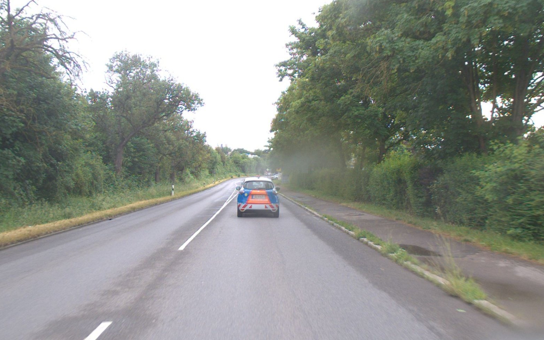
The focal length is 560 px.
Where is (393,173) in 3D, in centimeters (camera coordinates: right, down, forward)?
(545, 14, 2552)

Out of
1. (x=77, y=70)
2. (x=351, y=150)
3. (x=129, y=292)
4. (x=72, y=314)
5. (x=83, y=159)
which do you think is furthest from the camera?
(x=351, y=150)

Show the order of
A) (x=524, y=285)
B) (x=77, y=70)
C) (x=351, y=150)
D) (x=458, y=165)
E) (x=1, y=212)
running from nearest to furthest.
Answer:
(x=524, y=285)
(x=458, y=165)
(x=1, y=212)
(x=77, y=70)
(x=351, y=150)

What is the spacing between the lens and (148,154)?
49594 mm

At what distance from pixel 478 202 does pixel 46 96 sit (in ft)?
57.7

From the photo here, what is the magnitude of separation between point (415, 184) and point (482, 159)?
6.25 meters

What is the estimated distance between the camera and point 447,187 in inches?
746

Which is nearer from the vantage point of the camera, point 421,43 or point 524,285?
point 524,285

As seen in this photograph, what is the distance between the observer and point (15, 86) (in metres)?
22.0

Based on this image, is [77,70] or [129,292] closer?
[129,292]

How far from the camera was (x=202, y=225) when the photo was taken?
18.2m

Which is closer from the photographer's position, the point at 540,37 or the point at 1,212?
the point at 540,37

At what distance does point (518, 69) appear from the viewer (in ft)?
56.0

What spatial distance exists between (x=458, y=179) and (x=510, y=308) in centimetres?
1144

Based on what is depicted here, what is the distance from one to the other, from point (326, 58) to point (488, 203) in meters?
7.40

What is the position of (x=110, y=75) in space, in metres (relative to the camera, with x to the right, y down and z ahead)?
(-12.60, -7.02, 44.15)

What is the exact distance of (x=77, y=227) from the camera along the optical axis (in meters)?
18.7

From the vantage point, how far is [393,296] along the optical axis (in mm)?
7445

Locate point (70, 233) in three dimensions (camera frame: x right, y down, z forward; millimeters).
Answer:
(-6035, 1822, 16824)

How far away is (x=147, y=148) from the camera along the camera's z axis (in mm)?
48937

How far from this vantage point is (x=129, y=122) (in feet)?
143

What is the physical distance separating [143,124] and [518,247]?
111 ft

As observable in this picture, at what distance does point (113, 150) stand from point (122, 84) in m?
5.33
